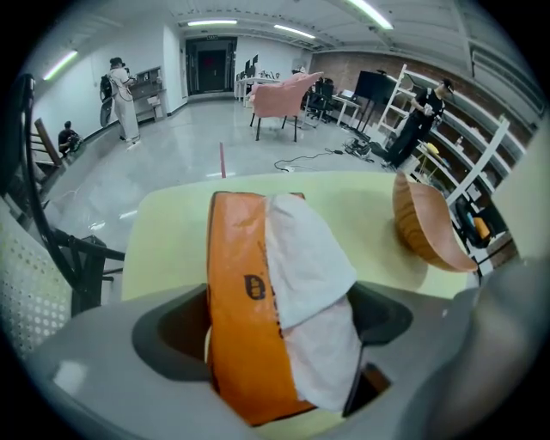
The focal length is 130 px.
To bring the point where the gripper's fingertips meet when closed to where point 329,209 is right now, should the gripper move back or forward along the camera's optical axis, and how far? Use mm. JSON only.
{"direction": "forward", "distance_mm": 101}

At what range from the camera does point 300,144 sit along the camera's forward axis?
143.3 centimetres

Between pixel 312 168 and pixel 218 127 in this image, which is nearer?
pixel 312 168

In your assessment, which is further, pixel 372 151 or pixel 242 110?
pixel 242 110

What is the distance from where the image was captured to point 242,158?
3.470ft

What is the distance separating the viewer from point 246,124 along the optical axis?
5.532 ft

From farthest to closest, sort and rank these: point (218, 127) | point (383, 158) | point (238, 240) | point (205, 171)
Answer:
1. point (383, 158)
2. point (218, 127)
3. point (205, 171)
4. point (238, 240)

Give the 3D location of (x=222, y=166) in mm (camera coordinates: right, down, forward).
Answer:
(-461, -438, 953)

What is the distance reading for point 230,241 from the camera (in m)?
0.079

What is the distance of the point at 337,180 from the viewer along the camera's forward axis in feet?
0.884

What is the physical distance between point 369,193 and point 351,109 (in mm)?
4399

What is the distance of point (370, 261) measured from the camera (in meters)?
0.164

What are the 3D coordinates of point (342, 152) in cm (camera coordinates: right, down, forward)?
(84.2, -90.8, 151.6)

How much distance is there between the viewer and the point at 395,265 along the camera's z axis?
0.165m

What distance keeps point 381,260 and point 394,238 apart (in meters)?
0.074

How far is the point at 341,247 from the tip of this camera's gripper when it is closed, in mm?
102

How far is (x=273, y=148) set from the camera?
1.259 m

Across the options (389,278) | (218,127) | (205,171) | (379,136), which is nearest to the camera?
(389,278)

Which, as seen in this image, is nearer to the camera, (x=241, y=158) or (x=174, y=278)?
(x=174, y=278)

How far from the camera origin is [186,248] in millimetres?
134

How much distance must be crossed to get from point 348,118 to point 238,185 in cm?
453.7

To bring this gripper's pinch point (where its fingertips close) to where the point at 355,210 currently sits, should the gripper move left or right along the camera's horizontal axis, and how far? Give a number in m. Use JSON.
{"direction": "right", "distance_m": 0.133}

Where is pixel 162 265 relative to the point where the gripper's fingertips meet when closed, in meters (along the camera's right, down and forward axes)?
(-0.143, 0.000, 0.006)

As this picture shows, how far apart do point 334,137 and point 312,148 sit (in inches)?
40.79

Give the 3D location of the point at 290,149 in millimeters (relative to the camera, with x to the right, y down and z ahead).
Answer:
(126, -763, 1298)

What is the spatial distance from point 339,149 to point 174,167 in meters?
1.975

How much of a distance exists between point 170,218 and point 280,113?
1583 mm
